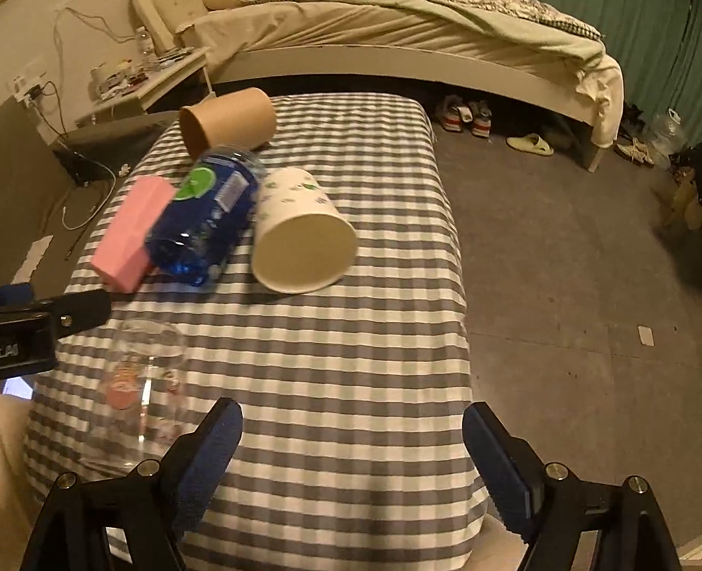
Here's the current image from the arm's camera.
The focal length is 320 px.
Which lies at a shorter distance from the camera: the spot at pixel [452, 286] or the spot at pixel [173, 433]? The spot at pixel [173, 433]
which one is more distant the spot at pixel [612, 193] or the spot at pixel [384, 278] The spot at pixel [612, 193]
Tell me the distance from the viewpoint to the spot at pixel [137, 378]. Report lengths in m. 0.201 metres
